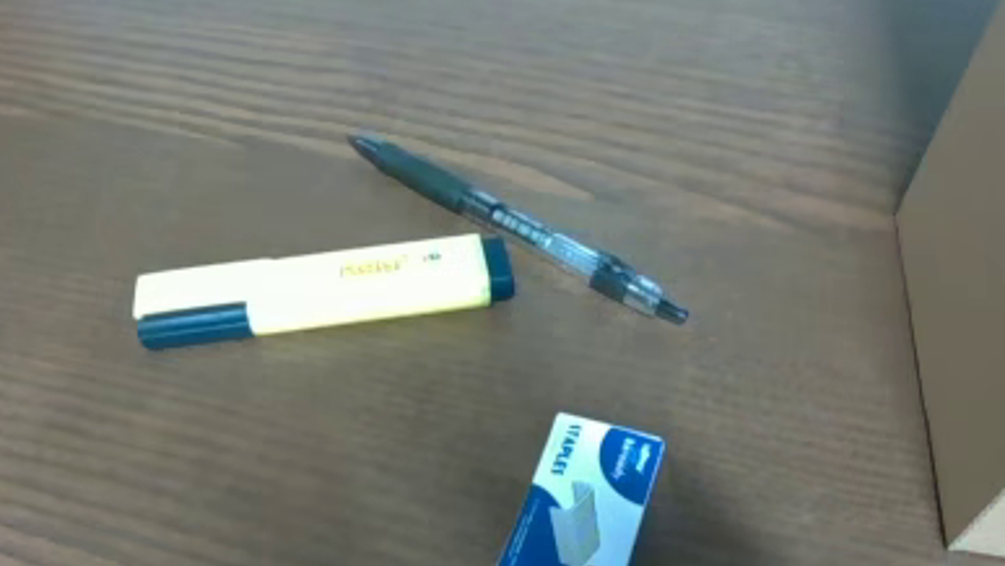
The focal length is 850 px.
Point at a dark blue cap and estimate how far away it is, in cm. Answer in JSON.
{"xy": [203, 325], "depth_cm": 25.7}
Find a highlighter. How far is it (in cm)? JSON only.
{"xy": [427, 276], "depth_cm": 26.7}
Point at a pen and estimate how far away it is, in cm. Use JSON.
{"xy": [611, 276], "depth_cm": 27.9}
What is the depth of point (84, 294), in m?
0.28
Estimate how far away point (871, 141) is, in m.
0.34
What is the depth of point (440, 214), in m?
0.30
